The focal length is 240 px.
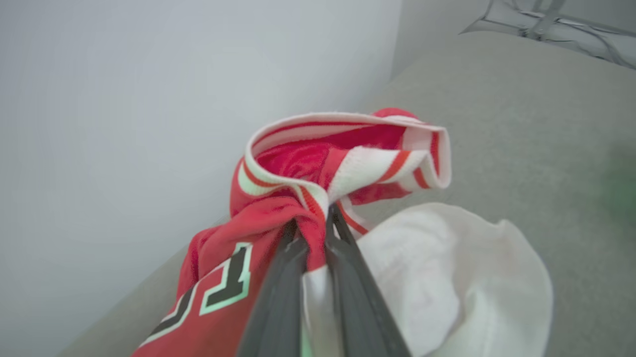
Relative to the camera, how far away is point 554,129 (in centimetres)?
30.0

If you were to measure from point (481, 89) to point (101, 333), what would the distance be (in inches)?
21.97

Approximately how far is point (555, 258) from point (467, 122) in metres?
0.188

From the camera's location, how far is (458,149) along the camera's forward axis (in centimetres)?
29.6

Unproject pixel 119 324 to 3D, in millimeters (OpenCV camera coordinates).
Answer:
(-185, 143, 220)

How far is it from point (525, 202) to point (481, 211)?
0.049 metres

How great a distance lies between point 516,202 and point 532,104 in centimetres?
18.9

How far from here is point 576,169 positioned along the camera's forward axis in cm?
25.8

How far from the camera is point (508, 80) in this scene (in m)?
0.383

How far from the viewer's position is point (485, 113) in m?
0.334

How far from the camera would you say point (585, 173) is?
9.97 inches

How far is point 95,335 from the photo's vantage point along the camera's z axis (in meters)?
0.217

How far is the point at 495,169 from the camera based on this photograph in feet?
0.889

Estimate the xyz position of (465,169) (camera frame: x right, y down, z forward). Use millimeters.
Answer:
(170, -3, 276)

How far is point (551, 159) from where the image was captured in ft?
0.886

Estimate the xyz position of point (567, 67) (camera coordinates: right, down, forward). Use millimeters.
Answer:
(437, -184, 400)

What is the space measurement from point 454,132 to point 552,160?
0.359 feet

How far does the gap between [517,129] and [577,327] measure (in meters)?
0.228
